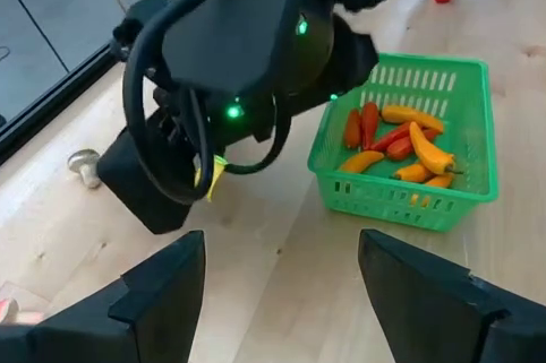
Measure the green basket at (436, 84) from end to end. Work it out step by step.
True span ≈ 11.4 cm
Opposite edges: (316, 136), (494, 147)
Span in pixels = sqrt((494 - 316)^2 + (147 - 136)^2) = 178 px
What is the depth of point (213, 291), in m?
0.25
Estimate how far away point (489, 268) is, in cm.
24.1
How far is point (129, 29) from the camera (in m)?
0.22
